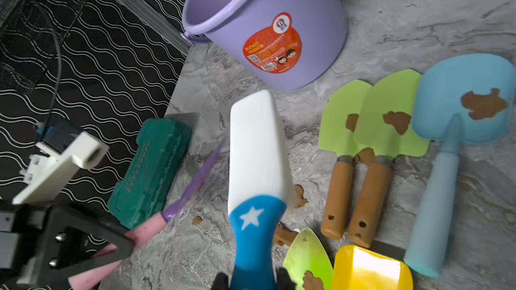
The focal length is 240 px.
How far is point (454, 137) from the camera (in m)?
0.23
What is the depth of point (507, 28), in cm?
23.9
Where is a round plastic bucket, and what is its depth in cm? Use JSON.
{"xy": [279, 24], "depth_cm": 28.6}
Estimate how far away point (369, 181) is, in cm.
24.9
